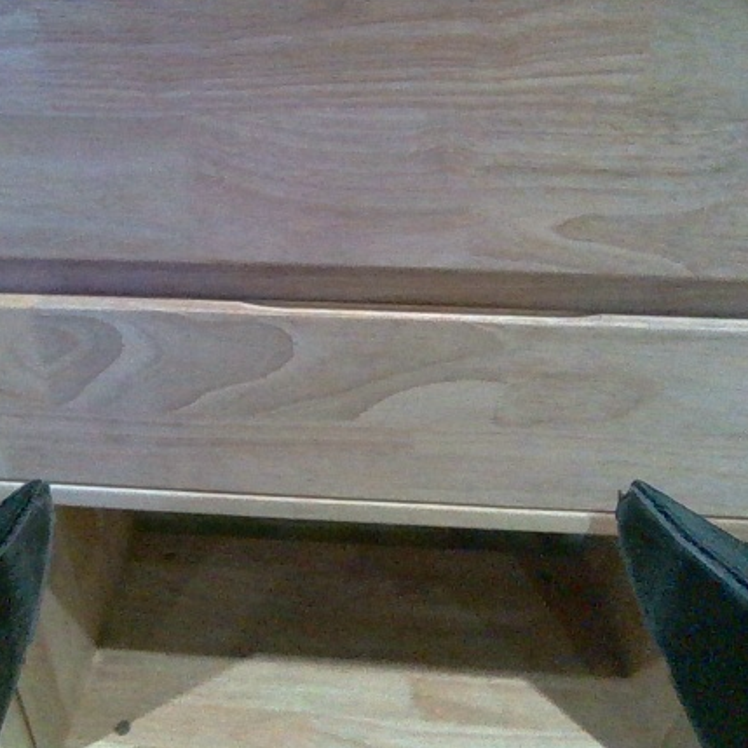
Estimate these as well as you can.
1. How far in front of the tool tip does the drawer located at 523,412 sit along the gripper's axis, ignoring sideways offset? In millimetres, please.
264mm
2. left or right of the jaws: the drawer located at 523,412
right
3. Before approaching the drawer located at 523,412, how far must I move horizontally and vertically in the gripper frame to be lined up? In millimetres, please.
right by 140mm, then down by 169mm
